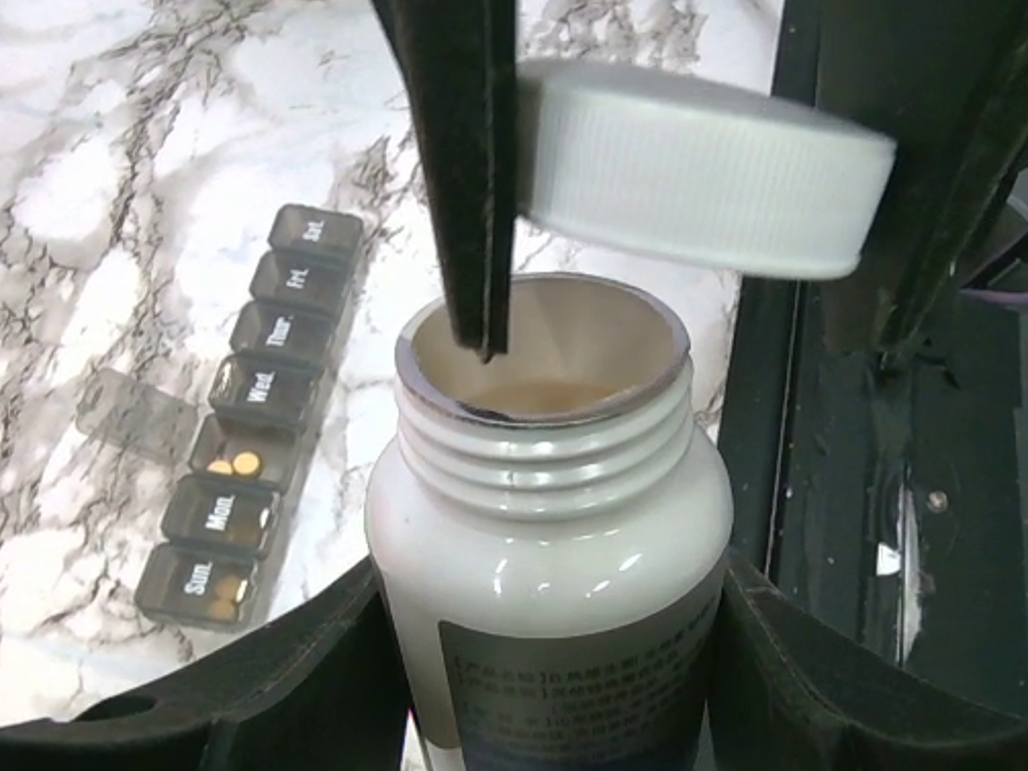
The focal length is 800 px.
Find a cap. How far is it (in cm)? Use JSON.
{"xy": [646, 162], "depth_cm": 6.4}
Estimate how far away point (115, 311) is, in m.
0.36
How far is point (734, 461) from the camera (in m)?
0.39
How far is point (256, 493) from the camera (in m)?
0.32
